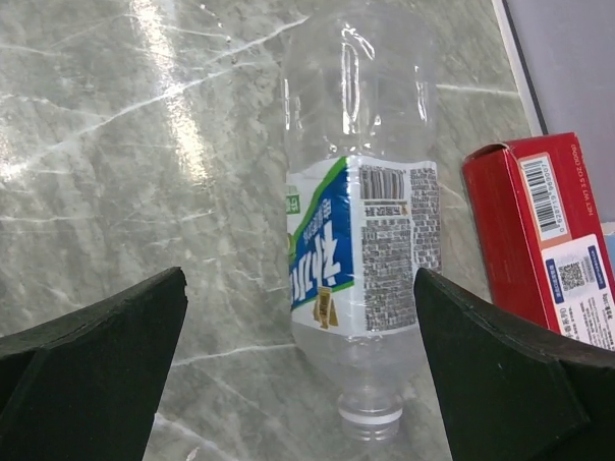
* **the counter seen at <102, 139> depth estimate:** 20.6 cm.
* **sensor-to-spot at <545, 197> distance:** 20.8 cm.
* **the spot at <567, 450> depth estimate:** 6.3 cm.
* **Distance (the counter seen at <102, 139>, the spot at <153, 405>):** 14.3 cm.
* **the spot at <153, 405> camera range:** 12.1 cm.
* **depth at the spot at <13, 221>:** 19.7 cm.
* **the spot at <530, 433> vs the spot at <77, 174> farther:** The spot at <77, 174>.
